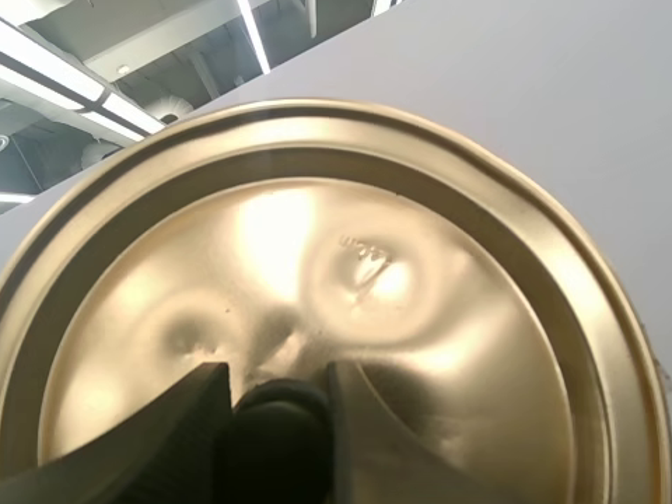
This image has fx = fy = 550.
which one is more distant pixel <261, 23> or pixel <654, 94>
pixel <261, 23>
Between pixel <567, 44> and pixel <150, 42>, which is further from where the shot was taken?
pixel <150, 42>
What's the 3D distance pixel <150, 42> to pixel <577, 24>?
1784 millimeters
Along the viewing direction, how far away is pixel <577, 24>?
354 millimeters
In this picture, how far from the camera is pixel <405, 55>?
351 millimeters
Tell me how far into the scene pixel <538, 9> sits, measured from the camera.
358 millimeters
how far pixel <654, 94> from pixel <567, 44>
63 millimeters
